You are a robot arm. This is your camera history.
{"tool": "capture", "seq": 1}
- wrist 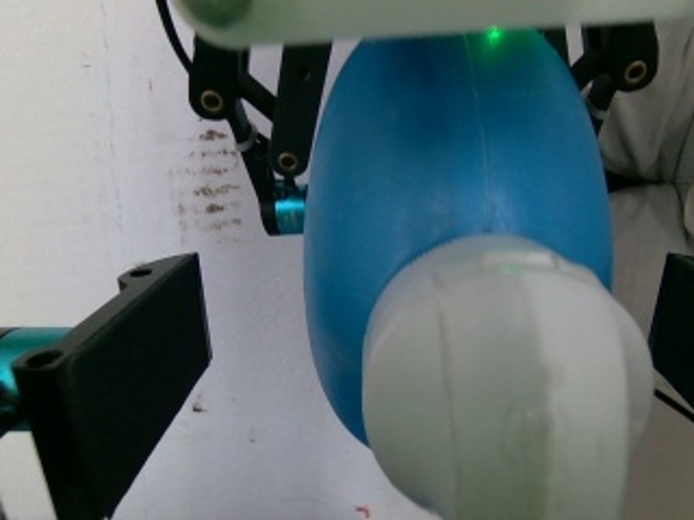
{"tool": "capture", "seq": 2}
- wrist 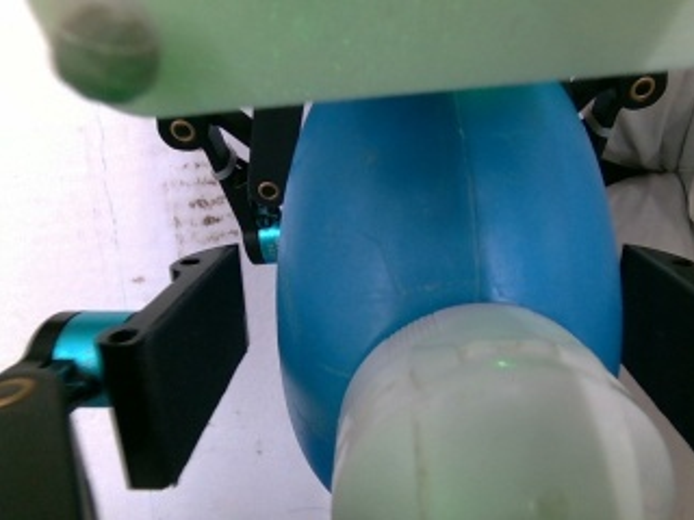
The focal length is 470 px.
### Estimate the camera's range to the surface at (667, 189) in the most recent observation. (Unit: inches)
17 inches.

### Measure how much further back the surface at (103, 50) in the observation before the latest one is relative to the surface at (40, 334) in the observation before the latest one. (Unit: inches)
9 inches.

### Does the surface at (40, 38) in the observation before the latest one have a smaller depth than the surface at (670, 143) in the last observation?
Yes.

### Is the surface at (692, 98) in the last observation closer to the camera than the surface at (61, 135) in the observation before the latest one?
No.

